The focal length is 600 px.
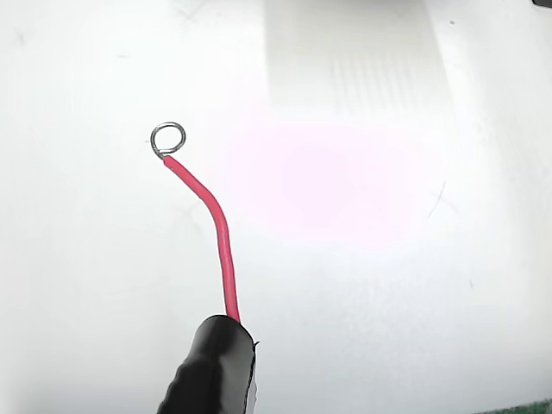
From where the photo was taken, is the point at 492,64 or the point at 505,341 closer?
the point at 505,341

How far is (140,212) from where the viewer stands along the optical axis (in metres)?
0.261

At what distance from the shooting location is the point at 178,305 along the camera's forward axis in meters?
0.242

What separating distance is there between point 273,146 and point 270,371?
104 millimetres

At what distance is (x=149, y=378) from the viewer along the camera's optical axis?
0.749 feet

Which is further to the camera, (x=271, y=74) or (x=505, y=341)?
(x=271, y=74)

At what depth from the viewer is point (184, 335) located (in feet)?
0.775

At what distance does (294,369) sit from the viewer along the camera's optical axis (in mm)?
230

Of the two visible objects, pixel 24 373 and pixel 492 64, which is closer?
pixel 24 373

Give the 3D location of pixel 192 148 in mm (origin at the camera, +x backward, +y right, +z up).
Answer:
(-274, -46, 28)

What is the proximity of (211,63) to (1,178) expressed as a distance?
0.126 metres

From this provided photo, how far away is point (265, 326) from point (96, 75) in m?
0.163

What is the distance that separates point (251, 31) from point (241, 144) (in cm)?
7.3

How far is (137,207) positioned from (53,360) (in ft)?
0.266

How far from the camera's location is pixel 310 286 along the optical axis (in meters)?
0.245

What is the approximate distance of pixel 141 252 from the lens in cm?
25.2

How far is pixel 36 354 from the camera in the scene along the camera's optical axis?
0.761ft

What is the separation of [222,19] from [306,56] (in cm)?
5.4

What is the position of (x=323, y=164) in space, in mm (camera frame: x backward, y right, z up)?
(-270, 14, 20)

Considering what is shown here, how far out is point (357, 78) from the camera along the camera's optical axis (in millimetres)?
292

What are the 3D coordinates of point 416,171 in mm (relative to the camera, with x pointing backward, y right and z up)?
(-268, 57, 17)
